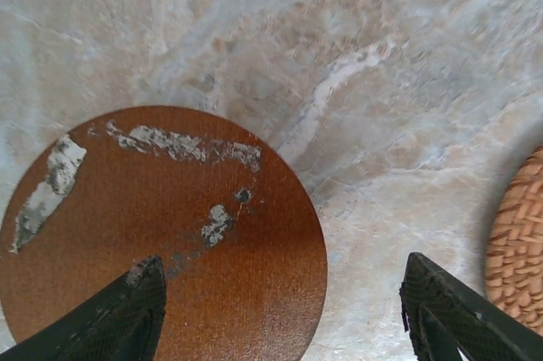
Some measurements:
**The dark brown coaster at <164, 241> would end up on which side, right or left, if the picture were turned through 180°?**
right

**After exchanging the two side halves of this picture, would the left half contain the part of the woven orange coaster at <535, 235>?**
yes

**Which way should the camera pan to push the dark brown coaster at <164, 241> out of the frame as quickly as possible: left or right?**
right

